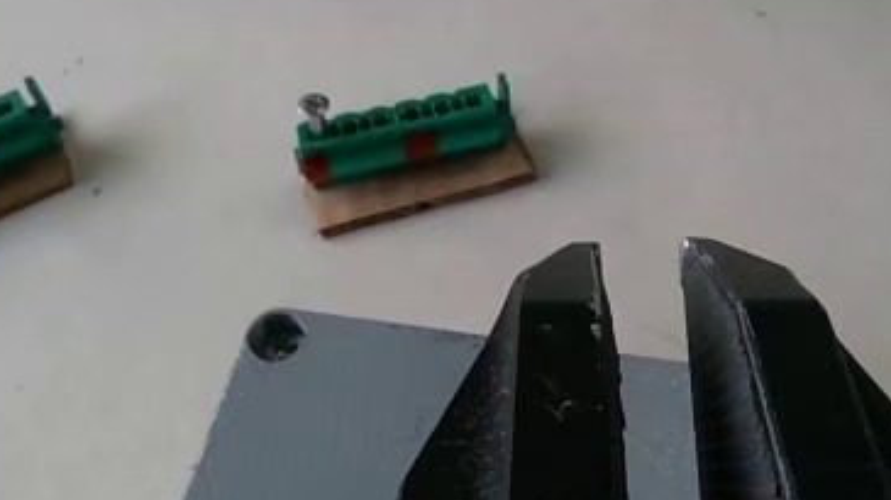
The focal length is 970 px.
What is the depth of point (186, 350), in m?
0.196
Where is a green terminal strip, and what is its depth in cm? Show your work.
Location: (374, 142)
Edges: (296, 159), (507, 108)
Apparent size = sqrt((507 - 296)**2 + (159 - 108)**2) = 217 px
Physical size ~ 4.7 cm
Depth = focal length * physical size / apparent size = 970 * 4.7 / 217 = 21.0 cm
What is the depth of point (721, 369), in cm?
7.9
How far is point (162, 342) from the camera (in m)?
0.198
